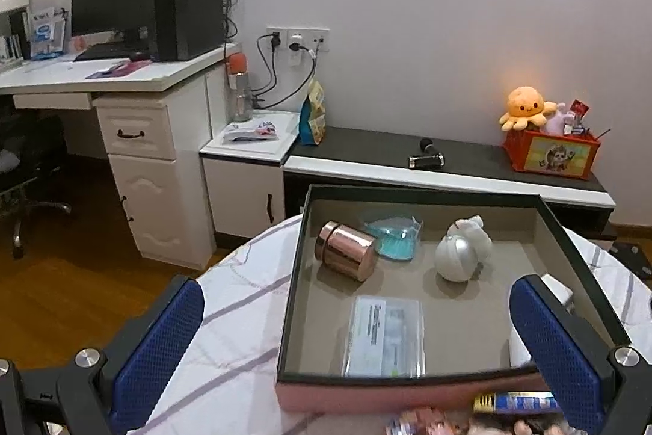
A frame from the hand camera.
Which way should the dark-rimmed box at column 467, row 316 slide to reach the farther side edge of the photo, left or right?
left

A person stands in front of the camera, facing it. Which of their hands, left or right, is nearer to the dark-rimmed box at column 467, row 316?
left

